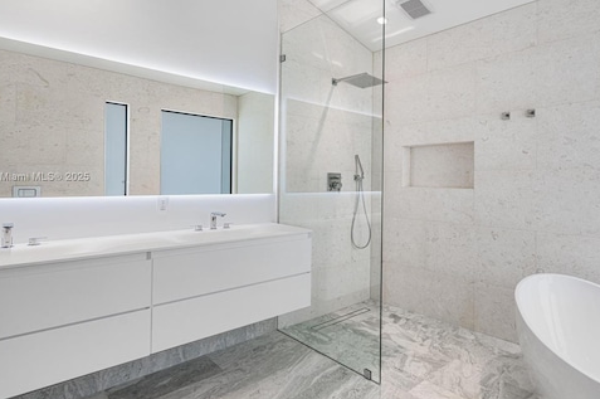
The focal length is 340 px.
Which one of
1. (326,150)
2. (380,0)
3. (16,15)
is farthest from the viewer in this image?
(326,150)

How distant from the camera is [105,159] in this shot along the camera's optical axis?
206 centimetres

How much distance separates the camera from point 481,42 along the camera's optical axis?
2755mm

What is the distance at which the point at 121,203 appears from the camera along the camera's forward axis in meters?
2.13

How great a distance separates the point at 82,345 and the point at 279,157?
5.78 ft

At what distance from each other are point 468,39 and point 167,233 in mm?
2931

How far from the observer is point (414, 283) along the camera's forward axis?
3.34 m

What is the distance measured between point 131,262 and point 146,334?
1.22ft

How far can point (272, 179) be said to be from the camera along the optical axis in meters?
2.85

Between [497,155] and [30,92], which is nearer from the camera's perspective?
[30,92]

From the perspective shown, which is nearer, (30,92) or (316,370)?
(30,92)

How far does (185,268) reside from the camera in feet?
6.30

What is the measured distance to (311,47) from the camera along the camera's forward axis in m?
2.61

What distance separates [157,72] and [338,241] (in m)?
1.70

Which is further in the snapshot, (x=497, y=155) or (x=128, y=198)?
(x=497, y=155)

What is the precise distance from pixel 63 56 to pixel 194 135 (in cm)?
81

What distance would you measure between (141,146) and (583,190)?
303 cm

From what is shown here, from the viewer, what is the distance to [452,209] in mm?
3014

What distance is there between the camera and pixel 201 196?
97.1 inches

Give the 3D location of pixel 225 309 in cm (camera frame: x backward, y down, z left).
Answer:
(-208, 63, 42)

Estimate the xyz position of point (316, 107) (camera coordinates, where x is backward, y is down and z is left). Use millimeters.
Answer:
(-2594, -722, -138)

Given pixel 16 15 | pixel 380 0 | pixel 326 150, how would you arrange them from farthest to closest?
1. pixel 326 150
2. pixel 380 0
3. pixel 16 15

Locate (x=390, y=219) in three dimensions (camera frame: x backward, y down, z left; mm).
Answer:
(-3535, 205, -975)
